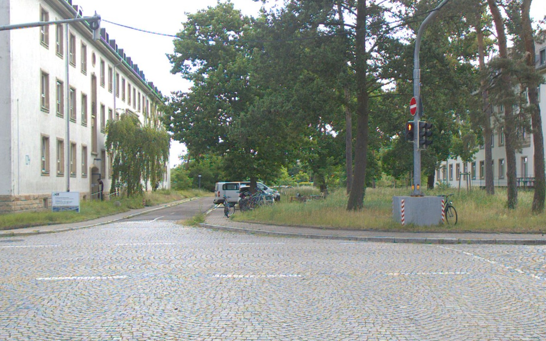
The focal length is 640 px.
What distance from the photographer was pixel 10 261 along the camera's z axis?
13.8 m

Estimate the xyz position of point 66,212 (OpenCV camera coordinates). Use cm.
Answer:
(-961, 188, 3007)

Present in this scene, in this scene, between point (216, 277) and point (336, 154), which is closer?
point (216, 277)

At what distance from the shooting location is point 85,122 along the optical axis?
4638cm

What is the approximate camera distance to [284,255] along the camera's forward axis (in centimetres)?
1403

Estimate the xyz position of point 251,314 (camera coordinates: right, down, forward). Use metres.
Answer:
(-0.25, 1.67, 7.80)

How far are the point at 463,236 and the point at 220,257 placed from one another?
8.56 metres

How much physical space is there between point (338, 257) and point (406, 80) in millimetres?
14034

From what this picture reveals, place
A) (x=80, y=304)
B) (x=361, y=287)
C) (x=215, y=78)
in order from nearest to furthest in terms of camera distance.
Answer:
(x=80, y=304), (x=361, y=287), (x=215, y=78)

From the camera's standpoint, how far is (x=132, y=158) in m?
51.7

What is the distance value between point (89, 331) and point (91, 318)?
0.68 m

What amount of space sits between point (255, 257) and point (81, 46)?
35514 mm

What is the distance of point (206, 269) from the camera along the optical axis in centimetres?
1212

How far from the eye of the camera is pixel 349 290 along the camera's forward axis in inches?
374

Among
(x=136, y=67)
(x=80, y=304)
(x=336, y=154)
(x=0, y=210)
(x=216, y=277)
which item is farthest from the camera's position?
(x=136, y=67)

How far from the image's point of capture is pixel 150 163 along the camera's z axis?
51098mm

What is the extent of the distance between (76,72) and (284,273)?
36012 millimetres

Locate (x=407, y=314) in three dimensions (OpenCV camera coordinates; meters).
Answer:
(1.63, 1.66, 7.67)

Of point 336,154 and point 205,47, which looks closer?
point 205,47

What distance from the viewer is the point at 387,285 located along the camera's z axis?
9837 mm

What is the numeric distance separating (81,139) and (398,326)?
1600 inches

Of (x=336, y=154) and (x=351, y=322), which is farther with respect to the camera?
(x=336, y=154)

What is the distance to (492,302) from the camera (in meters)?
8.46
